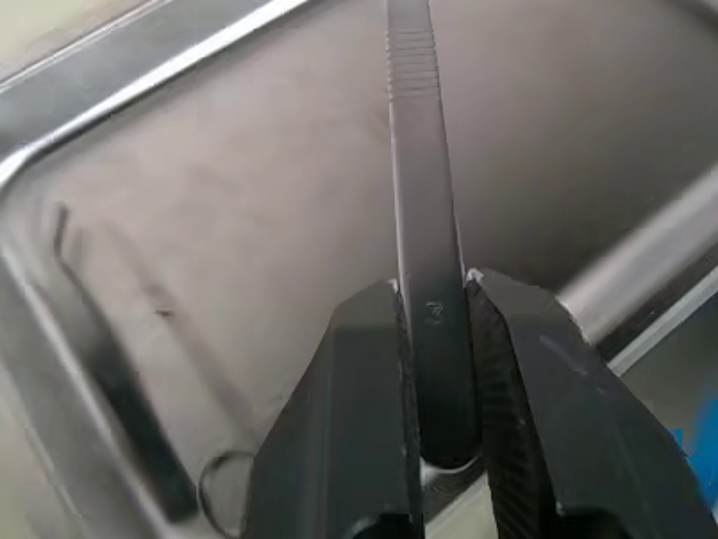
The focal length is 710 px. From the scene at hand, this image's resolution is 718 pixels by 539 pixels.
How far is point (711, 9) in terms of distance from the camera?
0.867 feet

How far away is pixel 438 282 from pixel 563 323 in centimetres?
2.4

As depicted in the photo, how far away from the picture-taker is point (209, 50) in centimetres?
27.5

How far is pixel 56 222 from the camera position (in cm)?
24.4

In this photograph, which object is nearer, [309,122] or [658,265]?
[658,265]

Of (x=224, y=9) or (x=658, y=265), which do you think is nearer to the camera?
(x=658, y=265)

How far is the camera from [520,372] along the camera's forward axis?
0.072 meters

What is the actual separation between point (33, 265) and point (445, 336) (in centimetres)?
18.3

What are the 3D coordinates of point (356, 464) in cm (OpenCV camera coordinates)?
(0.0, 1.7, 6.3)

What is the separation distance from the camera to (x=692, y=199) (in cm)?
22.2

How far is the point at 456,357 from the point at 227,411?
122 mm

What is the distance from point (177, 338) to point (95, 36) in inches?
4.78

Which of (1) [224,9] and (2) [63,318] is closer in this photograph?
(2) [63,318]

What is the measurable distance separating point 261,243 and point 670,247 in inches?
5.09

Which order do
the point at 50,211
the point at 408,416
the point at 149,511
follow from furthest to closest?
the point at 50,211, the point at 149,511, the point at 408,416

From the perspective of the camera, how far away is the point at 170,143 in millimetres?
259

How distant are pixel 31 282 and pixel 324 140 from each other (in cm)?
10.9

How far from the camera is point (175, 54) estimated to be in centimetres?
27.1

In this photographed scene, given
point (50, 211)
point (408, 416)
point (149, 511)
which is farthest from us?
point (50, 211)

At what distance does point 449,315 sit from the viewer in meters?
0.096

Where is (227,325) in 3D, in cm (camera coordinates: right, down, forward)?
(-4.0, 1.7, 21.8)

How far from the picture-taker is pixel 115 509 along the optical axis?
0.591 ft

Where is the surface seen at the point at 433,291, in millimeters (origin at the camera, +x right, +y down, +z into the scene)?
(10, 3, 98)
